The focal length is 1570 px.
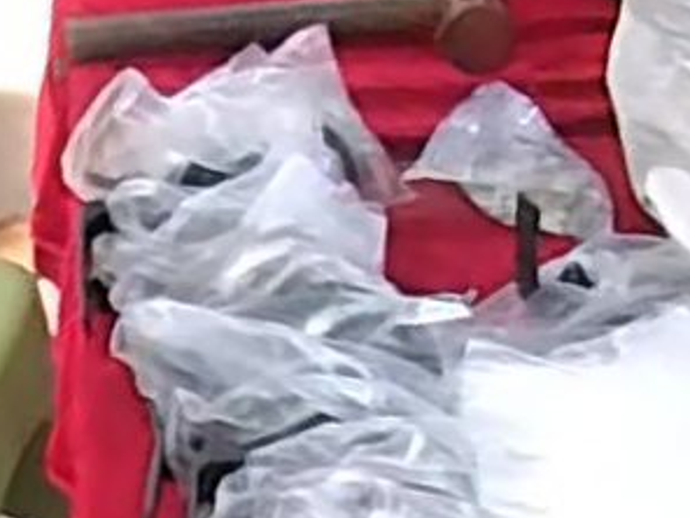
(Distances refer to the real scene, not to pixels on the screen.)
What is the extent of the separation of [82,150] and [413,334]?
0.672ft

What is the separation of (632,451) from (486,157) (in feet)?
0.88

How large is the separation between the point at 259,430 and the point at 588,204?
1.039 ft

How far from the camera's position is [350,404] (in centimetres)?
65.3

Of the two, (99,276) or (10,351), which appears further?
(10,351)

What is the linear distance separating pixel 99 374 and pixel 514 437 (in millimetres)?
212

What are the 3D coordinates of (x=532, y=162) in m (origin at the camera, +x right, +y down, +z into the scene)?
(0.112, -0.058, 0.929)

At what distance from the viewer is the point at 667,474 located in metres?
0.71

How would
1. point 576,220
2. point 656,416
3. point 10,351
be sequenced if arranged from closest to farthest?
point 656,416, point 576,220, point 10,351

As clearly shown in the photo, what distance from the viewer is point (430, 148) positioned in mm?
947

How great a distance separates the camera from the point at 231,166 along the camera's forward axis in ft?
2.55

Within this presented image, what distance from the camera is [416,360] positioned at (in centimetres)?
71.3

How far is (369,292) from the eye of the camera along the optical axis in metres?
0.72

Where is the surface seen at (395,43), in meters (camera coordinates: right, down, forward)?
(0.034, -0.146, 1.059)

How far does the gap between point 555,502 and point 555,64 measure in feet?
1.43

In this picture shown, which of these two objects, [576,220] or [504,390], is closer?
[504,390]

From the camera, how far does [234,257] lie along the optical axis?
73.4 centimetres

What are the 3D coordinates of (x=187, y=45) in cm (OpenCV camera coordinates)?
(-10.4, -14.2, 105.6)

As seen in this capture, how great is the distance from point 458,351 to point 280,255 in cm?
10.2

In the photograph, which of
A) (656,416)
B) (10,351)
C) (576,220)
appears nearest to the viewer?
(656,416)

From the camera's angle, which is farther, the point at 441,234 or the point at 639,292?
the point at 441,234

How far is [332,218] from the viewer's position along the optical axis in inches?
29.49

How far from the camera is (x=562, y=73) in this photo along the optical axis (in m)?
1.05
